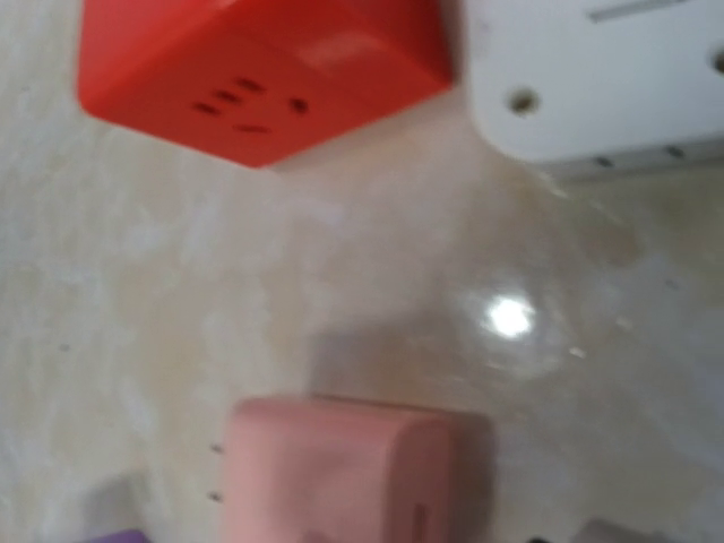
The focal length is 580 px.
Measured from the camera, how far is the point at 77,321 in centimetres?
20.9

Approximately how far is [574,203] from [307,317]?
70mm

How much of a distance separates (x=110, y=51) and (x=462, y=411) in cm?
10.1

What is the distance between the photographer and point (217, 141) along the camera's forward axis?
0.433 ft

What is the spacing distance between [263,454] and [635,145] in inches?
3.53

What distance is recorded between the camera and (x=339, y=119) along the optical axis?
13.0 cm

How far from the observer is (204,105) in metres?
0.12

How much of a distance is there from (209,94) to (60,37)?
199 mm

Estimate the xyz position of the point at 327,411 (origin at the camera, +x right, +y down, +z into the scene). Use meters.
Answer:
(-0.006, 0.028, 0.113)

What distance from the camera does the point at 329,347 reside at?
13.9cm

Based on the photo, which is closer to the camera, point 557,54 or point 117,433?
point 557,54

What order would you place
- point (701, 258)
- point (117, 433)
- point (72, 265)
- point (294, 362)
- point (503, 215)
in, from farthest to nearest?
point (72, 265) → point (117, 433) → point (294, 362) → point (503, 215) → point (701, 258)

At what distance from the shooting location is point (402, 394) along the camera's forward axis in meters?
0.13

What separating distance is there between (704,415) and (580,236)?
0.04m

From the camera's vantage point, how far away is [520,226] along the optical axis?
0.12m

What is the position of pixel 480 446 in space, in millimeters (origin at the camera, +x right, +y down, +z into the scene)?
(26, 36, 115)

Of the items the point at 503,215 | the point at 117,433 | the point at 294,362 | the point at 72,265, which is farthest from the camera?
the point at 72,265

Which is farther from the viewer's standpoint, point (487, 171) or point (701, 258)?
point (487, 171)

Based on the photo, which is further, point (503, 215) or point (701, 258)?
point (503, 215)

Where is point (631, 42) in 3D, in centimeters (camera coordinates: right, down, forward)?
(4.7, -3.9, 8.9)

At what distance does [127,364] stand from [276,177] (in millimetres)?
86

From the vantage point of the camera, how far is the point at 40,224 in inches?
9.32

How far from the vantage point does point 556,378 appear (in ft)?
0.35
